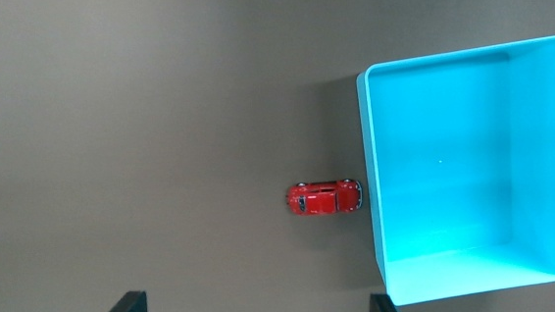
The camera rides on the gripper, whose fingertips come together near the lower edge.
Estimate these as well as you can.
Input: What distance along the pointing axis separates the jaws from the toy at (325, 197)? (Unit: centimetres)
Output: 37.4 cm
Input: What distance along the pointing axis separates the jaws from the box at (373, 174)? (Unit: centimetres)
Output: 33.9 cm
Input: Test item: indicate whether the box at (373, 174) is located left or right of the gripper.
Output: Right
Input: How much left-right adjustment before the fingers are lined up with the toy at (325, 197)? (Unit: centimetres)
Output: Right by 6.8 cm
